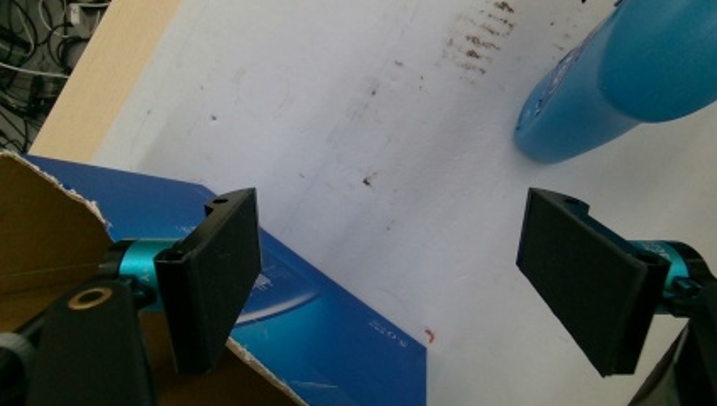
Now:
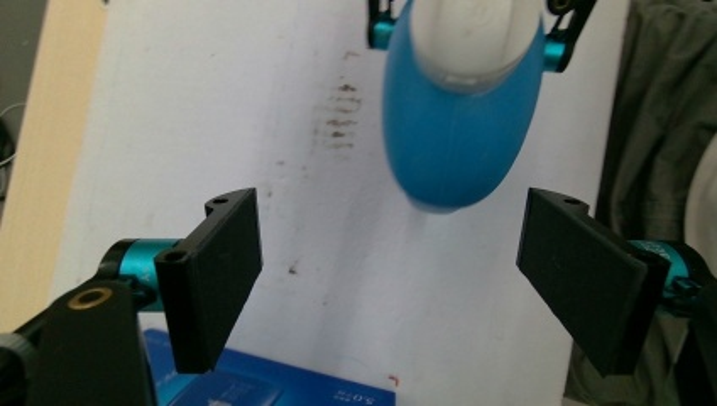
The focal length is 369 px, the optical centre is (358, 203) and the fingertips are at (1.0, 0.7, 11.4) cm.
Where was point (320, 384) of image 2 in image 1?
[356, 307]
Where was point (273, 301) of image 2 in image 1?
[335, 206]
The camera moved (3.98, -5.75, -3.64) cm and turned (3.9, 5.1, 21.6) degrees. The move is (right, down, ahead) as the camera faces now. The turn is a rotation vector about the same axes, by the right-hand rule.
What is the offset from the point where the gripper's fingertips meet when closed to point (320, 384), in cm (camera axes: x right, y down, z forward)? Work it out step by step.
Same point in image 1: (356, 307)
Lens distortion: small
Corrected for the turn = (356, 307) rotated by (-3.9, -5.1, -21.6) degrees = (368, 333)
Disparity in y = 333 - 384 = -51 px
Pixels from centre = 333 - 203 = 130 px
Depth = (focal length * move down - pixels from centre * move ahead) / disparity = (369 * (-5.75) - 130 * (-3.64)) / (-51) = (-2121.75 - (-473.2)) / (-51) = -1648.55 / (-51) = 32.3 cm
Right of the camera: about -3.4 cm
Down from the camera: about 16.1 cm
From the fingertips = (right, down, depth) - fingertips = (-3.4, 16.1, 32.3) - (1.0, 0.7, 11.4) = (-4.4, 15.4, 20.9) cm
Between the fingers? no
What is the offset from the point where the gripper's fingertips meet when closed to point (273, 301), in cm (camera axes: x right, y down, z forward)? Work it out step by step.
Same point in image 1: (335, 206)
Lens distortion: small
Corrected for the turn = (335, 206) rotated by (-3.9, -5.1, -21.6) degrees = (310, 245)
Disparity in y = 245 - 301 = -56 px
Pixels from centre = 245 - 203 = 42 px
Depth = (focal length * move down - pixels from centre * move ahead) / disparity = (369 * (-5.75) - 42 * (-3.64)) / (-56) = (-2121.75 - (-152.88)) / (-56) = -1968.87 / (-56) = 35.2 cm
Right of the camera: about -8.2 cm
Down from the camera: about 9.5 cm
From the fingertips = (right, down, depth) - fingertips = (-8.2, 9.5, 35.2) - (1.0, 0.7, 11.4) = (-9.2, 8.8, 23.8) cm
Between the fingers? no
